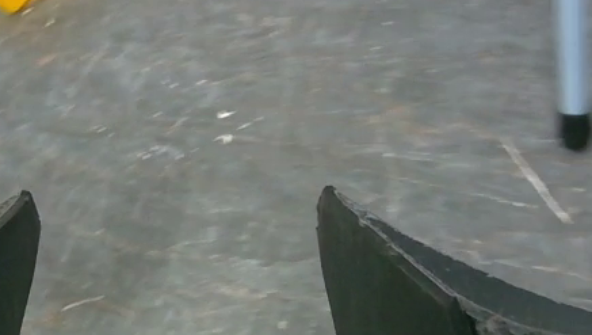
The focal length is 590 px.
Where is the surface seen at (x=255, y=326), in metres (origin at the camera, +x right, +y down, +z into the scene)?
(-0.029, 0.106, 0.398)

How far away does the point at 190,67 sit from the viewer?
20.81 inches

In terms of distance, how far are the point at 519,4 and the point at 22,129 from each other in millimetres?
449

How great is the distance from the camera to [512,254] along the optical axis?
0.39m

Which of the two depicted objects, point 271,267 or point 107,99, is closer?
point 271,267

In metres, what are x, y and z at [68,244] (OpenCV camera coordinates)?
(-0.187, 0.064, 0.460)

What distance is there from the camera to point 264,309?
403 mm

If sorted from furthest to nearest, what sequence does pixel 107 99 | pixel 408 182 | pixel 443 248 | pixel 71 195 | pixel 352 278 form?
pixel 107 99 → pixel 71 195 → pixel 408 182 → pixel 443 248 → pixel 352 278

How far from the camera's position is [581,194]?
1.322 feet

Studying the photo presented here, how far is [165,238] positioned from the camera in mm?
445

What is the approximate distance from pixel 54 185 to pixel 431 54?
1.092 feet

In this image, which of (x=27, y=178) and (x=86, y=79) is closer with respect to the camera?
(x=27, y=178)

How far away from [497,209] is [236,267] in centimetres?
17.6

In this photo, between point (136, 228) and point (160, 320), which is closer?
point (160, 320)

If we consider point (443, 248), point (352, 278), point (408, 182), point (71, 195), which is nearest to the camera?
point (352, 278)

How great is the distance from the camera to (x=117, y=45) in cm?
56.6

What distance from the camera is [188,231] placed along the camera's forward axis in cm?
44.4

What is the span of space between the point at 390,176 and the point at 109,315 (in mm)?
228

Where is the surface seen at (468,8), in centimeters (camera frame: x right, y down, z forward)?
(13.4, -12.7, 49.5)

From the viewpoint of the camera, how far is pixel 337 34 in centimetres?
51.1

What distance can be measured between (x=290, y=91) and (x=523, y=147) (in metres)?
0.17

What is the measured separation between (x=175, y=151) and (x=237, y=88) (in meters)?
0.08

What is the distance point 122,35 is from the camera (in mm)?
570
